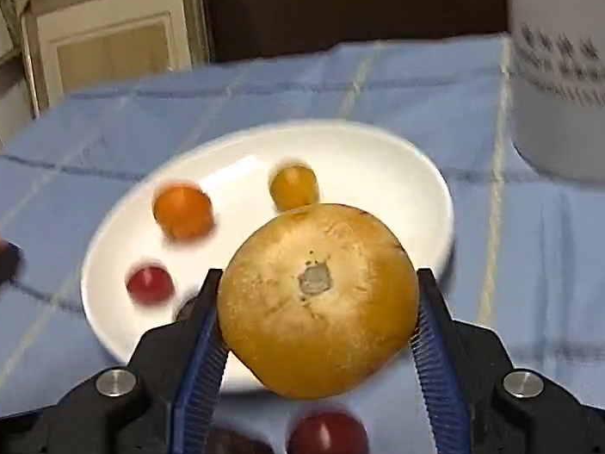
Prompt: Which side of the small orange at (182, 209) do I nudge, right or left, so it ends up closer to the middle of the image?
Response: left

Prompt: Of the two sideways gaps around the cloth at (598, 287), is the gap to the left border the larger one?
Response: yes

